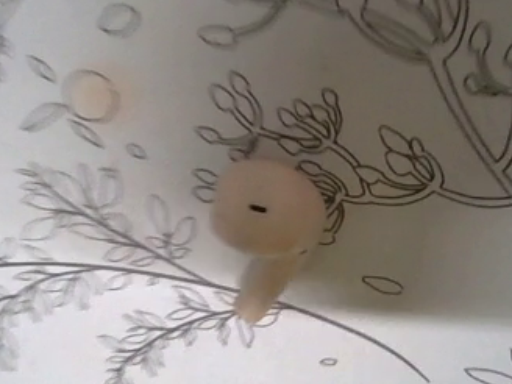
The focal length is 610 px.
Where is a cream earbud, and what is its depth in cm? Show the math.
Position in the image: (270, 213)
Edges: (214, 205), (299, 266)
Size in pixels = sqrt((299 - 214)^2 + (266 - 205)^2) = 105 px
Actual size ≈ 1.8 cm
Distance = focal length * actual size / size in pixels = 610 * 1.8 / 105 = 10.5 cm
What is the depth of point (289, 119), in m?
0.096
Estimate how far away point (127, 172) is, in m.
0.107
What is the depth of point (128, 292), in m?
0.119
